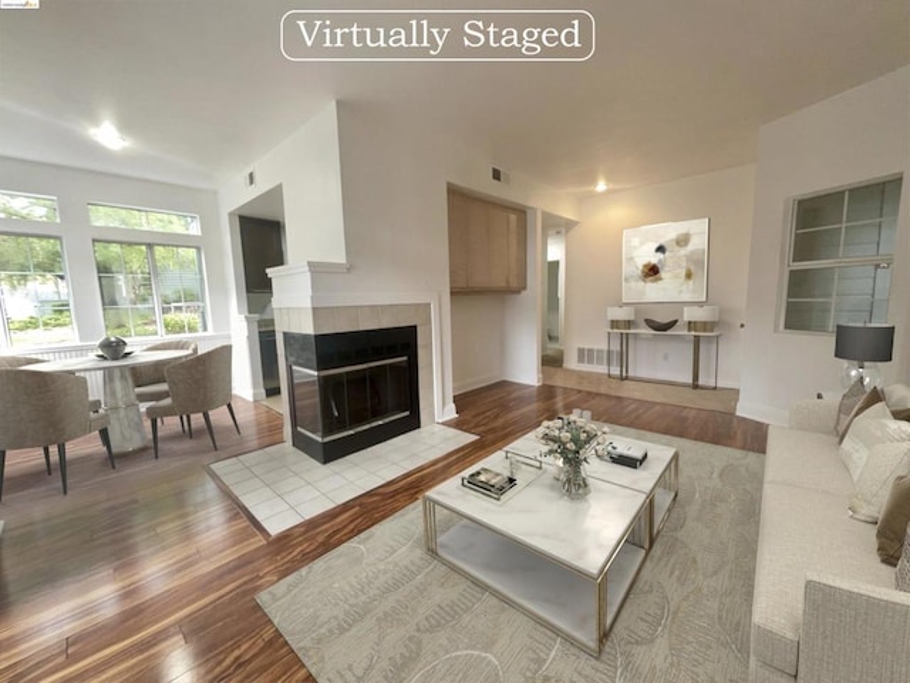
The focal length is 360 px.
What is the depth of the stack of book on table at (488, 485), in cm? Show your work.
Edges: (464, 475), (510, 490)
Real size ≈ 24.2 cm
Apparent size = √((510 - 464)² + (490 - 475)²) = 48 px
Distance = focal length × real size / apparent size = 360 × 24.2 / 48 = 181.5 cm
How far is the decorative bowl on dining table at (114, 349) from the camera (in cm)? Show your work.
Edges: (97, 346), (127, 346)
Real size ≈ 26.9 cm
Apparent size = 127 - 97 = 30 px
Distance = focal length × real size / apparent size = 360 × 26.9 / 30 = 322.8 cm
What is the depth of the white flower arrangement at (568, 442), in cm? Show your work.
Edges: (537, 437), (606, 437)
Real size ≈ 32.4 cm
Apparent size = 606 - 537 = 69 px
Distance = focal length × real size / apparent size = 360 × 32.4 / 69 = 169.0 cm
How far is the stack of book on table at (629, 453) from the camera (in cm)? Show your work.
Edges: (607, 451), (647, 458)
Real size ≈ 22.7 cm
Apparent size = √((647 - 607)² + (458 - 451)²) = 41 px
Distance = focal length × real size / apparent size = 360 × 22.7 / 41 = 199.3 cm
